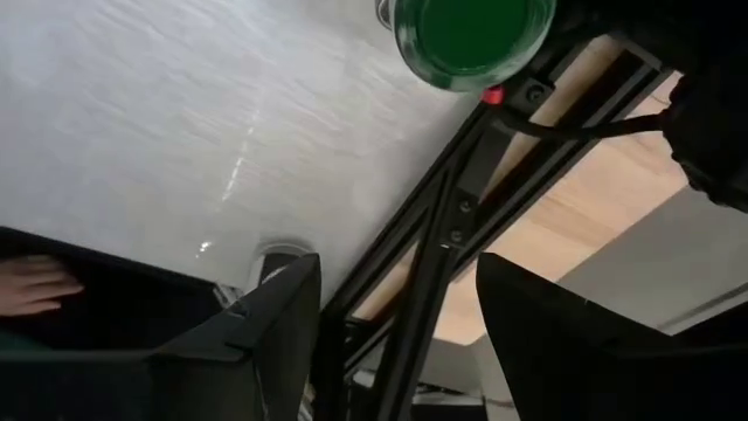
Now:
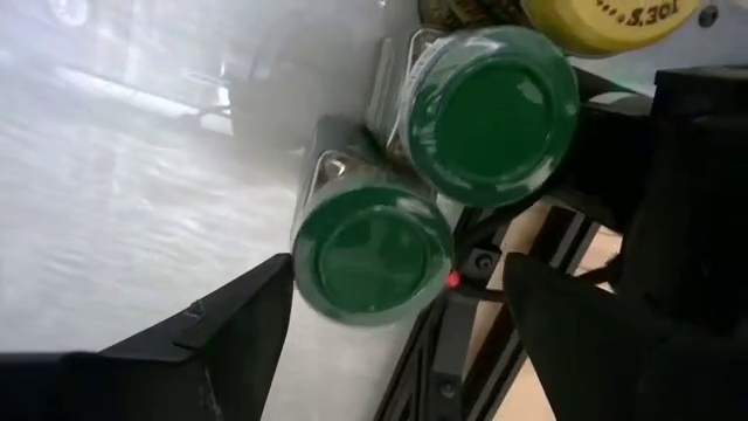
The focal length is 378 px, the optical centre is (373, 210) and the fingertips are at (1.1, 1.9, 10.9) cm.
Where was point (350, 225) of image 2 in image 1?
out of view
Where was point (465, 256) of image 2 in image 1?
[520, 83]
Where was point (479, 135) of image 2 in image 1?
out of view
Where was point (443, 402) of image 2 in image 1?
[458, 216]
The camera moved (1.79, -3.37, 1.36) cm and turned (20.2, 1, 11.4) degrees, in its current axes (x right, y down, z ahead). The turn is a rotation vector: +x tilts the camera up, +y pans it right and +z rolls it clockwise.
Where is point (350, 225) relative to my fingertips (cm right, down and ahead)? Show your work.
In image 1: out of view, so can't triangulate
Estimated depth ≈ 10.1 cm
Right of the camera = (x − centre x) × depth ÷ focal length = (350 − 373) × 10.1 ÷ 378 = -0.6 cm
Down from the camera = (y − centre y) × depth ÷ focal length = (225 − 210) × 10.1 ÷ 378 = 0.4 cm
Offset = (right, down, depth) − fingertips = (-0.6, 0.4, 10.1) − (1.1, 1.9, 10.9) = (-1.7, -1.5, -0.8) cm
If I closed now, would that point be between the fingertips? maybe
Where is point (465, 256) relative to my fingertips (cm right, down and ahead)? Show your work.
In image 1: (520, 83)
Lens distortion: small
Corrected for the turn = (520, 83) rotated by (-20.2, -1, -11.4) degrees = (490, 197)
Shift in y = 197 − 256 = -59 px
Pixels from centre = 197 − 210 = -13 px
Depth = (focal length × move down − pixels from centre × move ahead) ÷ shift = (378 × (-3.37) − (-13) × 1.36) ÷ (-59) = (-1273.86 − (-17.68)) ÷ (-59) = -1256.18 ÷ (-59) = 21.3 cm
Right of the camera = (x − centre x) × depth ÷ focal length = (465 − 373) × 21.3 ÷ 378 = 5.2 cm
Down from the camera = (y − centre y) × depth ÷ focal length = (256 − 210) × 21.3 ÷ 378 = 2.6 cm
Offset = (right, down, depth) − fingertips = (5.2, 2.6, 21.3) − (1.1, 1.9, 10.9) = (4.1, 0.7, 10.4) cm
If I closed now, would that point be between the fingertips? no
